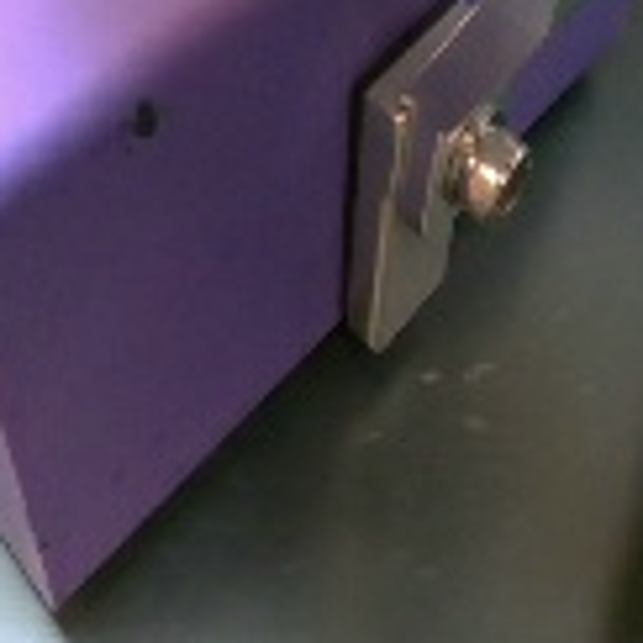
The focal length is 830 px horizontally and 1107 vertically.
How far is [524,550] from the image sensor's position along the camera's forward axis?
0.133 metres

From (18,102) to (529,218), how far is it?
112 millimetres

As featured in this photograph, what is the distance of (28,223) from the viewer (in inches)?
3.30

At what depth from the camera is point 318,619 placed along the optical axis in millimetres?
123

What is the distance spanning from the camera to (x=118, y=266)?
0.097 metres

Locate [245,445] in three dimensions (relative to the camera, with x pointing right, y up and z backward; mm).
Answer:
(-13, -16, -136)

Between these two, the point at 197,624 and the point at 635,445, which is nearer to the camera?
the point at 197,624

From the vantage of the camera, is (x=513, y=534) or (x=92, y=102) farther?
(x=513, y=534)

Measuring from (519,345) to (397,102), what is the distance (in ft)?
0.166

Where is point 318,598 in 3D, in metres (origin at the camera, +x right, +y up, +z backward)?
(0.000, -0.032, -0.125)

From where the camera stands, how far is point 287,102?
10.9 cm

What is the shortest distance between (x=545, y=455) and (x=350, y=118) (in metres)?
0.056

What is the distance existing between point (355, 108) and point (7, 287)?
57mm

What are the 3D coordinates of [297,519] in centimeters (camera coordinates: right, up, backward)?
(-0.4, -2.4, -13.1)

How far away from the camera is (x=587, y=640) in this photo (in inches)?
4.98

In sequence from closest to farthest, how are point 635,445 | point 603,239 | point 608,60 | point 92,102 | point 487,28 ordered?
point 92,102
point 487,28
point 635,445
point 603,239
point 608,60

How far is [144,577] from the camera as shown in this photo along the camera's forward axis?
0.405 feet

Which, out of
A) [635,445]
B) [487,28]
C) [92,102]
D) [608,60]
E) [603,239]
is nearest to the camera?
[92,102]

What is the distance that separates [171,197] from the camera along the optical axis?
0.099 metres

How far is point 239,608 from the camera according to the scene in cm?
12.3
